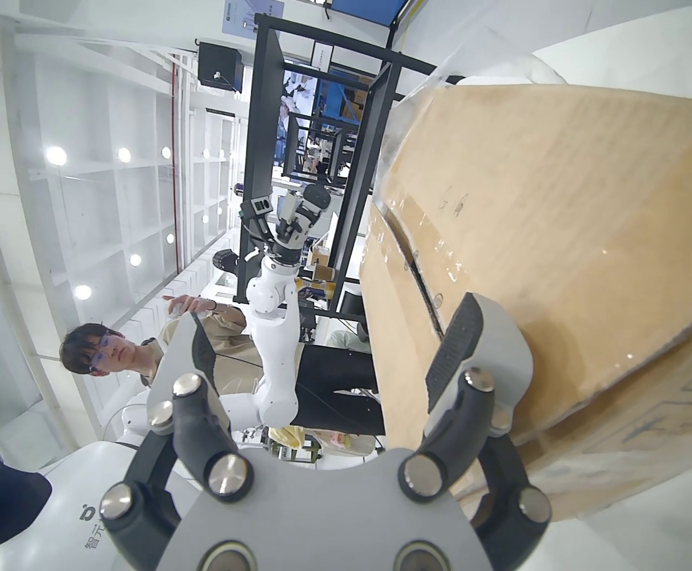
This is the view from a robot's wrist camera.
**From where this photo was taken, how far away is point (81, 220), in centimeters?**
331.5 cm or so.

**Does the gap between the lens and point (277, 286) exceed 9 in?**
yes

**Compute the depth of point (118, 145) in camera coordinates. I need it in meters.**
Maybe 3.623 m.

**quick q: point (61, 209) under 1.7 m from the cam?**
no

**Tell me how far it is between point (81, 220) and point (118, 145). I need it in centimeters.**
Roughly 124.8 cm.

